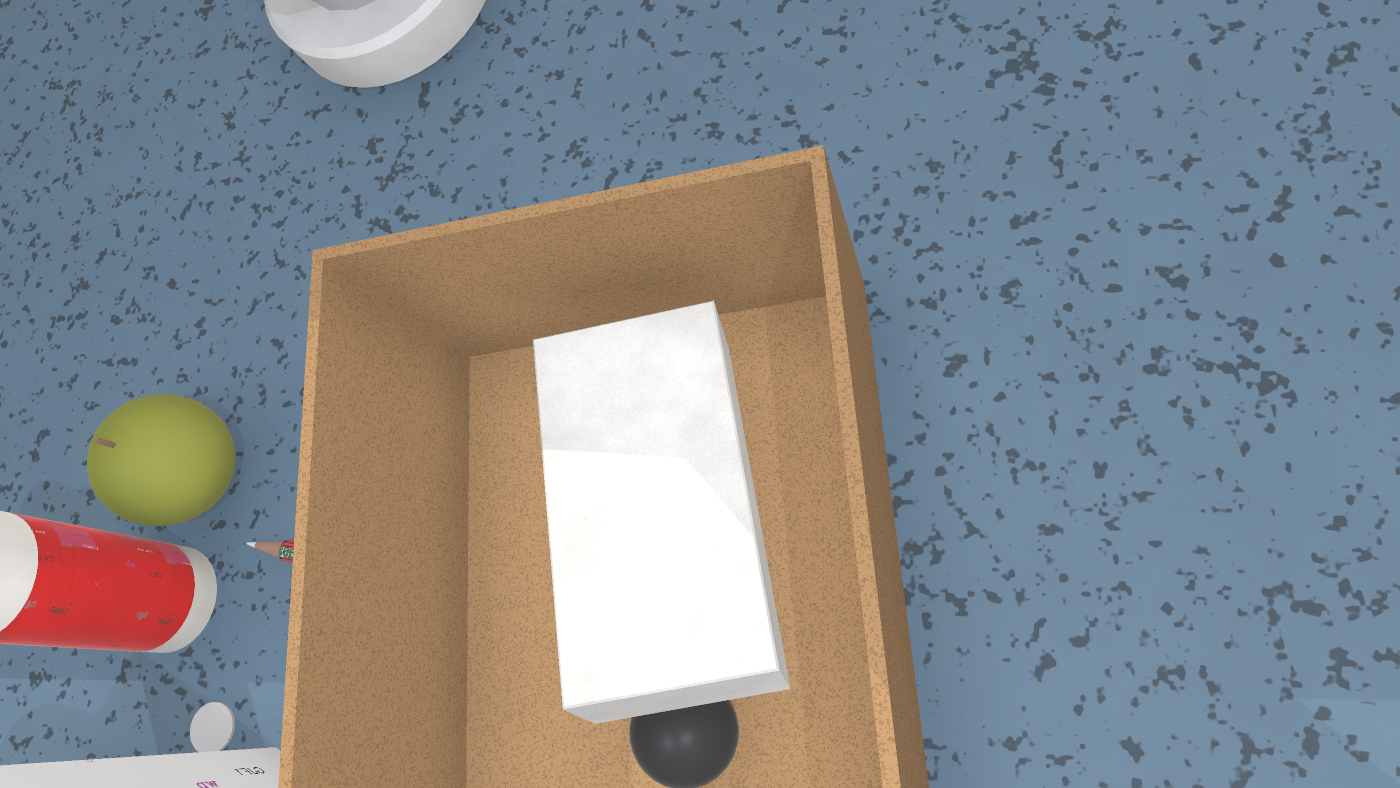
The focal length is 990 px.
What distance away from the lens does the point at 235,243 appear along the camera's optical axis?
55.4 centimetres

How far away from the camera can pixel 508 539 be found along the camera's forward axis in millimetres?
454

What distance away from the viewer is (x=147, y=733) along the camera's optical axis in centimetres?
47.9

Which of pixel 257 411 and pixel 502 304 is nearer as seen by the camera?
pixel 502 304

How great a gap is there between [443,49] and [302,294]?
15.5 centimetres

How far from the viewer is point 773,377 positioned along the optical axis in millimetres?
441

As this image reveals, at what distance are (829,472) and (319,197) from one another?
0.327m

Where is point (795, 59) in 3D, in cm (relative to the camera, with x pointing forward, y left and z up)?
(49.0, -4.7, 16.6)

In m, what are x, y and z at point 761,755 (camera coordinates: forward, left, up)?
(0.396, -0.025, -0.145)

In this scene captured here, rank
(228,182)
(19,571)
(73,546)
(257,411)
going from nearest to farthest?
(19,571)
(73,546)
(257,411)
(228,182)

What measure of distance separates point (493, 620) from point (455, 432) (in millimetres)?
89

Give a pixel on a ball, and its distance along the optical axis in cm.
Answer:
(686, 743), 36.5 cm

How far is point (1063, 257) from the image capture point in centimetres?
42.5

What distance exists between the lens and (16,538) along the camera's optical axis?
1.294ft

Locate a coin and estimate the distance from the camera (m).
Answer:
(212, 727), 0.468 m

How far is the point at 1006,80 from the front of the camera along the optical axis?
1.495ft

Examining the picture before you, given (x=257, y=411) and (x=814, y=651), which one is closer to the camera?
(x=814, y=651)

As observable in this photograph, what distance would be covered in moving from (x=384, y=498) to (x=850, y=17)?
1.043 feet

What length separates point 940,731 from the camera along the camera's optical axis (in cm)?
38.4
